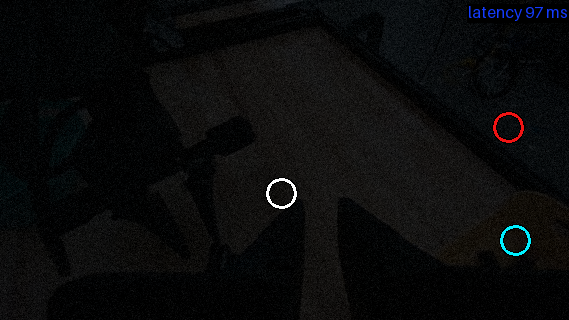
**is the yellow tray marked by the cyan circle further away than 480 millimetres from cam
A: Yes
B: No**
B: No

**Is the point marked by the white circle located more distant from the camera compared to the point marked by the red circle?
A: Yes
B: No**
B: No

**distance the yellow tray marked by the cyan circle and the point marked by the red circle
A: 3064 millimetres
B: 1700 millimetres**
B: 1700 millimetres

